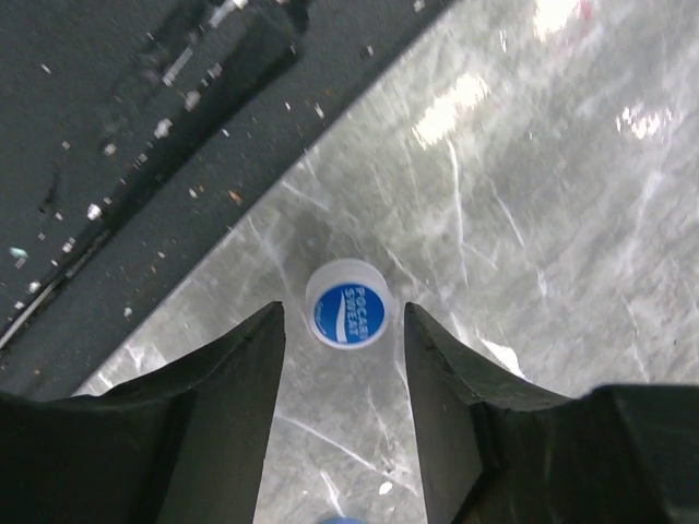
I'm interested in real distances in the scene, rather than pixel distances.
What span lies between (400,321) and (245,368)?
0.082m

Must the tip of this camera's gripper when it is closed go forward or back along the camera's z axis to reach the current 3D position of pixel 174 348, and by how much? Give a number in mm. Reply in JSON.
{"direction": "forward", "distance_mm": 19}

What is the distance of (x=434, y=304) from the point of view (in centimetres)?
16.7

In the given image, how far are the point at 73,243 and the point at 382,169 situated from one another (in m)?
0.111

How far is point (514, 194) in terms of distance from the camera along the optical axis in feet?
0.498

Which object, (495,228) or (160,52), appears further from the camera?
(495,228)

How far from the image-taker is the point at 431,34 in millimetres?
131

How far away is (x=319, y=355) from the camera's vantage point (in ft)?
0.566

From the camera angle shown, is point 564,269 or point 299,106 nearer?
point 299,106

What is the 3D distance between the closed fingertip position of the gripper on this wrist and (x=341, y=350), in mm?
30

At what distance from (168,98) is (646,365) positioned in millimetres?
214

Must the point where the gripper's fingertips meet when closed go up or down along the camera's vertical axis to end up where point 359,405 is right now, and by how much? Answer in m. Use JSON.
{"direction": "down", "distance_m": 0.044}

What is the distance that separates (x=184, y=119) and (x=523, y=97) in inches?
4.33

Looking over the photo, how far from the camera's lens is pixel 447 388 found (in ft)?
0.251

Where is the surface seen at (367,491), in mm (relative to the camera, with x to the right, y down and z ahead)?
(5, 111, 204)

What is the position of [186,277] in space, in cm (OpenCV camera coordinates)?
(-6.3, 0.7, 15.8)

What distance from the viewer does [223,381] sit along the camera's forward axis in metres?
0.084

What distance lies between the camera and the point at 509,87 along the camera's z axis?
13.8 centimetres

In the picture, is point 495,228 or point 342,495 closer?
point 495,228

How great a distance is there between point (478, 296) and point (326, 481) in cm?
11.4

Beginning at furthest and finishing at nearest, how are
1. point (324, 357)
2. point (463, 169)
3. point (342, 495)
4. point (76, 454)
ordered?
1. point (342, 495)
2. point (324, 357)
3. point (463, 169)
4. point (76, 454)

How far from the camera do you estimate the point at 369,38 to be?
5.23 inches

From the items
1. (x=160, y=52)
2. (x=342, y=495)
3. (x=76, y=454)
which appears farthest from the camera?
(x=342, y=495)

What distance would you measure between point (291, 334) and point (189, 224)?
5.6cm

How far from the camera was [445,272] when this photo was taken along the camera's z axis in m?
0.162

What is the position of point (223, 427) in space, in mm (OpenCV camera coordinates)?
(-27, 33, 84)

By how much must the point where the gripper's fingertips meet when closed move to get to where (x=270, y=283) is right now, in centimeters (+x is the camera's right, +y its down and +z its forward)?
(-2.7, -1.0, 1.0)
